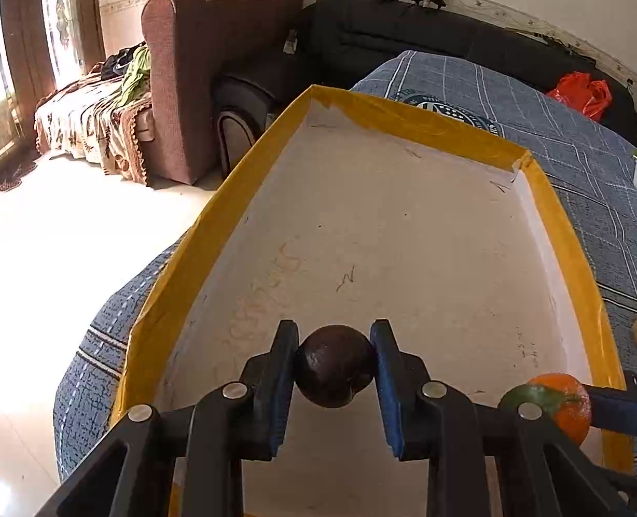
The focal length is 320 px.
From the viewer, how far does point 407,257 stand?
0.641ft

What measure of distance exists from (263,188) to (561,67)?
1.661 metres

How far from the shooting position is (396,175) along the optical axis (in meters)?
0.252

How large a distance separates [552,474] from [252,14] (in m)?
1.573

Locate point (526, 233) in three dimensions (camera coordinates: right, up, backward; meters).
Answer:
(0.176, 0.020, -0.228)

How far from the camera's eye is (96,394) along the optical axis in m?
0.121

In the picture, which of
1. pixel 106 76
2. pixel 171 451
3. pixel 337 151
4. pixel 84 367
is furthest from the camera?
pixel 106 76

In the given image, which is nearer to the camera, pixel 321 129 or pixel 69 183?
pixel 321 129

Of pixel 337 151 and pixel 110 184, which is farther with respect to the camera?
pixel 110 184

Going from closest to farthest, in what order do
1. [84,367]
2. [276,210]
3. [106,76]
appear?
[84,367], [276,210], [106,76]

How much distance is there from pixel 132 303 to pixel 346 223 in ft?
0.466

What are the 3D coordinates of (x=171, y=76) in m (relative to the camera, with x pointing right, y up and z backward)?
(-0.567, 0.680, -0.975)

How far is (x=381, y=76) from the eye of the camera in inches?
17.15

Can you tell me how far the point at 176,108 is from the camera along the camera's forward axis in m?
1.082

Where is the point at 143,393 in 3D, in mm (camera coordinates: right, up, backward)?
(-67, -52, -101)

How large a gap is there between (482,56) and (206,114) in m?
1.284

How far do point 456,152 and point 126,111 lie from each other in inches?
57.91

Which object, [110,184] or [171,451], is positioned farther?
[110,184]

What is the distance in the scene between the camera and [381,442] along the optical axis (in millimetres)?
122

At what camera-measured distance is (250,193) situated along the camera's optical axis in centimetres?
19.4

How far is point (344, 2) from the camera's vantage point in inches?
47.20

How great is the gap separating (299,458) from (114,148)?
171.9cm

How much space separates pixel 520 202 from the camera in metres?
0.256
